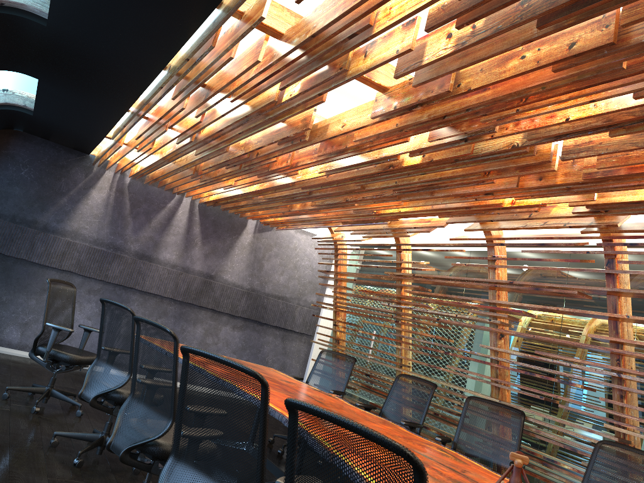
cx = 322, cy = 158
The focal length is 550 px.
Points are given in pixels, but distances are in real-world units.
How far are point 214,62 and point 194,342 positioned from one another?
6706 mm

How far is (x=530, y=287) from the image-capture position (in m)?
5.38

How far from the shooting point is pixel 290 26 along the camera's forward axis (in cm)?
346

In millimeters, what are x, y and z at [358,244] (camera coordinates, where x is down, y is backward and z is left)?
(1236, -7910, -528)

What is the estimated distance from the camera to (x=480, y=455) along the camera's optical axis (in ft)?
16.6

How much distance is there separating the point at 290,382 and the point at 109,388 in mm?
2236

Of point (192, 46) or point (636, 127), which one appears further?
point (192, 46)

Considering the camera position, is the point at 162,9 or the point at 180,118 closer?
the point at 162,9

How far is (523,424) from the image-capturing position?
5055 mm

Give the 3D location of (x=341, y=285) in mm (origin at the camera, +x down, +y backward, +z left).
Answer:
(1998, -8713, -313)

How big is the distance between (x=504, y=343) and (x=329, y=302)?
16.1 feet

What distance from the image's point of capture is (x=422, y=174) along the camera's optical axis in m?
4.79

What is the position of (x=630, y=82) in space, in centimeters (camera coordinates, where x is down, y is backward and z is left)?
(-36, -264, -148)

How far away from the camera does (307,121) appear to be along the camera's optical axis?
4.47 meters

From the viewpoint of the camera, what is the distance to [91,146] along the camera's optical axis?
26.2ft

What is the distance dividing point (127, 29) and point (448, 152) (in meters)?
2.50

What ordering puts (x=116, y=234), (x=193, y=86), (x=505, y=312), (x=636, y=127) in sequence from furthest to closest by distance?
(x=116, y=234) > (x=505, y=312) > (x=193, y=86) > (x=636, y=127)

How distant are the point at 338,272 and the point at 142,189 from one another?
11.4ft

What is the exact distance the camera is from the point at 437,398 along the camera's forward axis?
24.4 feet

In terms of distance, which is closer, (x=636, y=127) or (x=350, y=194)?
(x=636, y=127)

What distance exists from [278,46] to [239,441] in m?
2.19

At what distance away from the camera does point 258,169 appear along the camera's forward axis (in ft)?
20.2

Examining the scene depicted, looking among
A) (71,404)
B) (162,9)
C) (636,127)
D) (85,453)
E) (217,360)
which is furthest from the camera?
(71,404)
